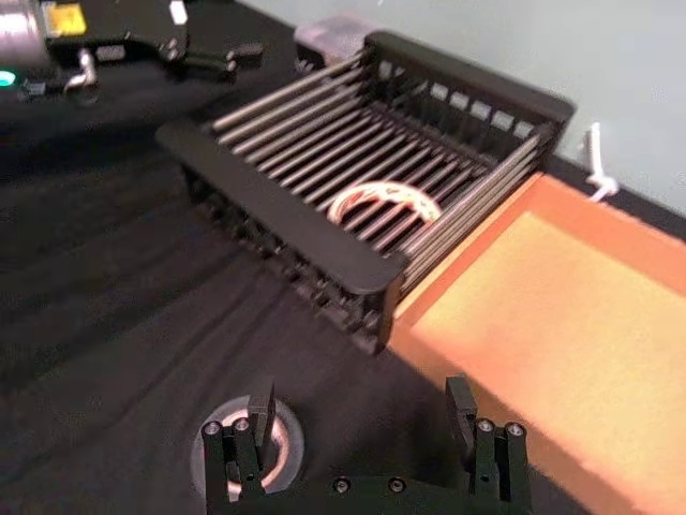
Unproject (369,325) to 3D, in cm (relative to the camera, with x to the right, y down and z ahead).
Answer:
(1.5, 4.0, 27.2)

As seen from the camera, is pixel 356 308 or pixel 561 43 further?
pixel 561 43

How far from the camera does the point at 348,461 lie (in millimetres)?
247

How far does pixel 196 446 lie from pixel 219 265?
144 millimetres

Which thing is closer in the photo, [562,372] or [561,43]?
[562,372]

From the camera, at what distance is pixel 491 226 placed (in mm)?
324

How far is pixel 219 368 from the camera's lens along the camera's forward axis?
284 millimetres

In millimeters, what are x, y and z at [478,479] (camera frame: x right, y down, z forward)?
(45, 73, 143)

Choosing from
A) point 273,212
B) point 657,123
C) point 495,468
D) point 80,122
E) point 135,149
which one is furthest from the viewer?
point 80,122

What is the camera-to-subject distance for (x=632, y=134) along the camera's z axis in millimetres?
390

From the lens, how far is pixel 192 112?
0.491 m

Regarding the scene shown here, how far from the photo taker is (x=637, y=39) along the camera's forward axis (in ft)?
1.152

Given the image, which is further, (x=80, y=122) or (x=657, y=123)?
(x=80, y=122)

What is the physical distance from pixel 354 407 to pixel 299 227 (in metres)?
0.119

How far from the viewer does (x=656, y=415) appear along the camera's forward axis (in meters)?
0.265

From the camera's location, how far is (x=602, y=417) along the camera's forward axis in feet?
0.864

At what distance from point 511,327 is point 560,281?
6.5 cm

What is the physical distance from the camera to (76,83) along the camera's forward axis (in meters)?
0.311

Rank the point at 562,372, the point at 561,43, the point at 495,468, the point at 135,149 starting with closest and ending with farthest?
the point at 495,468 → the point at 562,372 → the point at 561,43 → the point at 135,149

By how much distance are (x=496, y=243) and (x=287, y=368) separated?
0.202m

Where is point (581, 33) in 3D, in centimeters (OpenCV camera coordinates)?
(21.4, -20.9, 37.9)

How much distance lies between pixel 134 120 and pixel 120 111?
3.1 centimetres

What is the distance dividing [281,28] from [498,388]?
2.044ft
